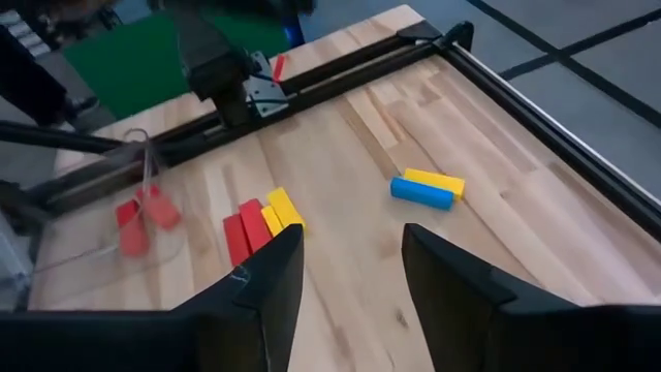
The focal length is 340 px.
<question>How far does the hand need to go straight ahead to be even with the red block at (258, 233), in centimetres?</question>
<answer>28.6 cm</answer>
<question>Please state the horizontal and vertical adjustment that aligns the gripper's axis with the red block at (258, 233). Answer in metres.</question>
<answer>0.102 m to the left / 0.156 m down</answer>
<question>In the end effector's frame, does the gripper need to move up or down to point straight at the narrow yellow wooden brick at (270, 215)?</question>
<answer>Down</answer>
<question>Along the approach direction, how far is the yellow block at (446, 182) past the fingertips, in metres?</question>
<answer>0.295 m</answer>
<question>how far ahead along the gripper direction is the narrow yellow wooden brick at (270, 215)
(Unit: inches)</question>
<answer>11.7 in</answer>
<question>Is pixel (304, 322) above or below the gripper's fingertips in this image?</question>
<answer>Below</answer>
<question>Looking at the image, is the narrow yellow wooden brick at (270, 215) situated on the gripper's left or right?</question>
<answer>Left</answer>
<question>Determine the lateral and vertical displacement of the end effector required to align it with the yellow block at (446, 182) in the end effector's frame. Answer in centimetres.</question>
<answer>13.4 cm to the right / 9.0 cm down</answer>
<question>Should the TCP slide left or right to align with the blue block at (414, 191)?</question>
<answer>Right</answer>
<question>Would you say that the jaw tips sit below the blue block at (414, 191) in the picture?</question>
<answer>Yes</answer>
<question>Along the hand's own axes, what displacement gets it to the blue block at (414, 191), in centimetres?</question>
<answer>9.4 cm to the right / 10.0 cm down / 28.9 cm forward</answer>
